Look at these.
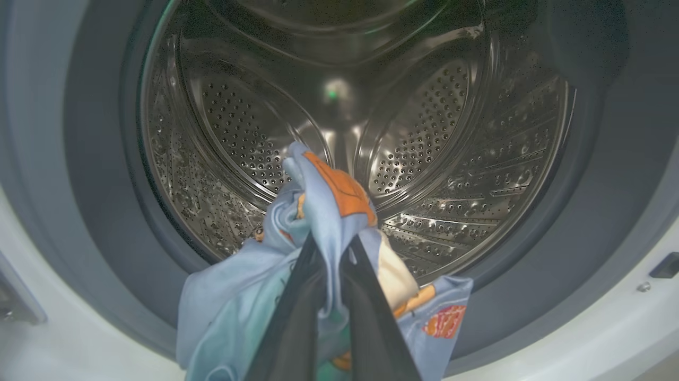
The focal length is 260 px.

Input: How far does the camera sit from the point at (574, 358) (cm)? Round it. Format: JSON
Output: {"answer_cm": 18}
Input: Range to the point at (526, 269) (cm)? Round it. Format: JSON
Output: {"answer_cm": 20}
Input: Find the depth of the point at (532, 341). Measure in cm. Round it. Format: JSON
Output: {"answer_cm": 17}
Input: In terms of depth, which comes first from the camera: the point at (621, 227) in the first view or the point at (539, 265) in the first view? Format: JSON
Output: {"answer": "point at (621, 227) in the first view"}
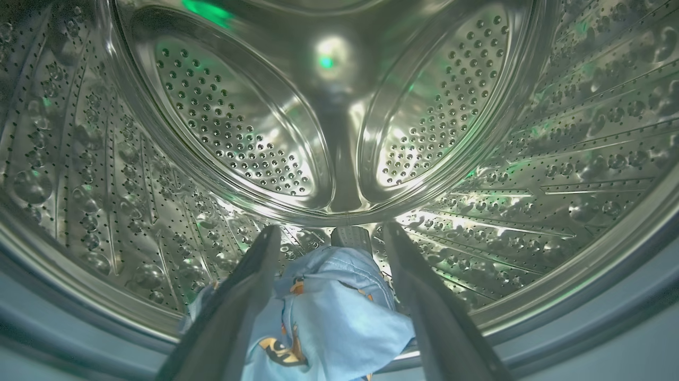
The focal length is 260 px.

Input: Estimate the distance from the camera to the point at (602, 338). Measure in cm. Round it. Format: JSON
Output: {"answer_cm": 12}
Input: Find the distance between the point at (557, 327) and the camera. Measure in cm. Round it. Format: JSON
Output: {"answer_cm": 14}
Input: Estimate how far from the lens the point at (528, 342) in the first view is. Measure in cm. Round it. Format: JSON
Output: {"answer_cm": 17}
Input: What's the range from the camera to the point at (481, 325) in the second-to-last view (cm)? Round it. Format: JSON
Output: {"answer_cm": 20}
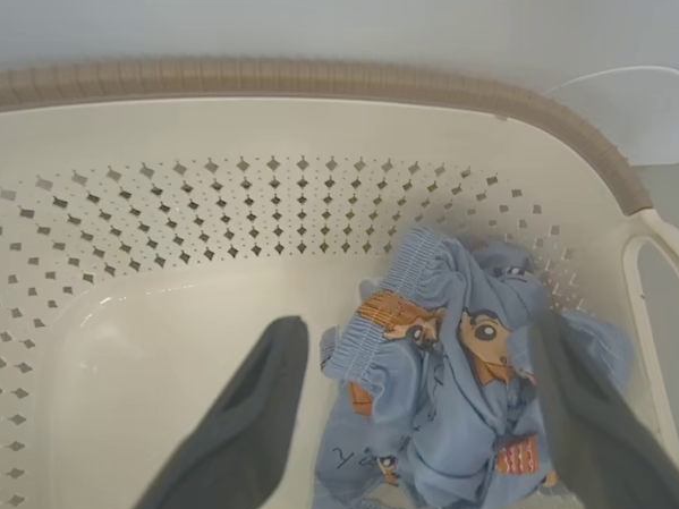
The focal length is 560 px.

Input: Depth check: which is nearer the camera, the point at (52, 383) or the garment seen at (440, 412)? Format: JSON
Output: {"answer": "garment seen at (440, 412)"}
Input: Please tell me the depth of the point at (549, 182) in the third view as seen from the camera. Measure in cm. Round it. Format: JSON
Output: {"answer_cm": 23}
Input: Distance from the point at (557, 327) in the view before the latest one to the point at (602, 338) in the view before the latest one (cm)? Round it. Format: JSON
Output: {"answer_cm": 2}
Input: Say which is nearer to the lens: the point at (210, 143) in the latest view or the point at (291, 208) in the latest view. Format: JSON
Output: {"answer": "point at (210, 143) in the latest view"}
